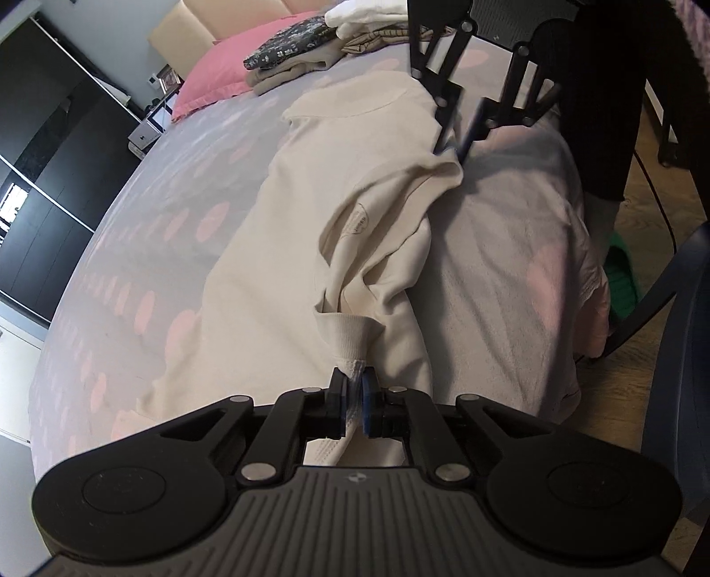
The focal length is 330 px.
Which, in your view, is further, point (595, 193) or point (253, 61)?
point (253, 61)

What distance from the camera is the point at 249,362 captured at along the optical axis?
25.9cm

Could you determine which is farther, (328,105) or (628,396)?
(628,396)

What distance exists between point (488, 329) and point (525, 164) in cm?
13.8

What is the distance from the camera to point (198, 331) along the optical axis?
1.032 ft

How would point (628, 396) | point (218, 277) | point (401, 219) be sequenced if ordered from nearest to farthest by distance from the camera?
point (401, 219)
point (218, 277)
point (628, 396)

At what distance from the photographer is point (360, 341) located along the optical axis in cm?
15.1

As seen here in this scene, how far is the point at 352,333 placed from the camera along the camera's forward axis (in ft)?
0.50

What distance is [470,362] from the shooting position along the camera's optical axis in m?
0.18

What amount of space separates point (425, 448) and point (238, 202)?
415 millimetres

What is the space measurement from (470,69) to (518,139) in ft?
0.56

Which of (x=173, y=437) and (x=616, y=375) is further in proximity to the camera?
(x=616, y=375)

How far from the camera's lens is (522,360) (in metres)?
0.17

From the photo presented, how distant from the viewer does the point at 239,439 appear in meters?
0.08

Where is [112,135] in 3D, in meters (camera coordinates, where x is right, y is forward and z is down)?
(-1.857, 1.789, -1.248)

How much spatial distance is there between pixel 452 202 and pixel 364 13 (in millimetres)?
455

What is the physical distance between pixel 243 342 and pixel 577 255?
27.6 cm

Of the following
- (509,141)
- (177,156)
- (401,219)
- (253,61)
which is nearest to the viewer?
(401,219)

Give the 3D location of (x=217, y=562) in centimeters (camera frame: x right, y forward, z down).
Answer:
(-2.2, 3.6, 4.1)

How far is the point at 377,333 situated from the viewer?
6.26 inches

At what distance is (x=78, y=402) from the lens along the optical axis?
461mm

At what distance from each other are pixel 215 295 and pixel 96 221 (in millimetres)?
2419

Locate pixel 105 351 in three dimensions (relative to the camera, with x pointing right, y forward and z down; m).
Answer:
(-0.446, 0.462, 0.092)
